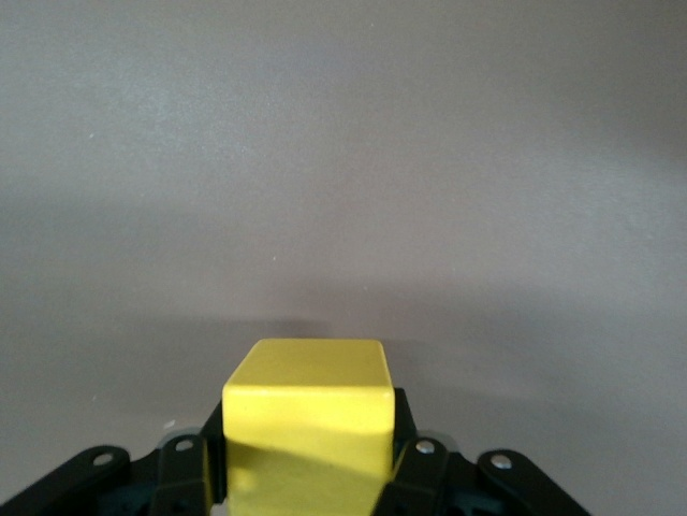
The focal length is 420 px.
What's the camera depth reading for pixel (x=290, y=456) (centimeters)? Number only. 12.4
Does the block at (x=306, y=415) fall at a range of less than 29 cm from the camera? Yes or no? Yes.
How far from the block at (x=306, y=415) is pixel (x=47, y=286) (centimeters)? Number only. 15.2
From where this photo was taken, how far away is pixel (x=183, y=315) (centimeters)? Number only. 19.7
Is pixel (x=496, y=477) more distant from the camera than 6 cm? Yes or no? Yes.
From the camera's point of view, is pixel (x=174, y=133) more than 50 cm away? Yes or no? No.
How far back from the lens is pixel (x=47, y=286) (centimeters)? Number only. 19.5
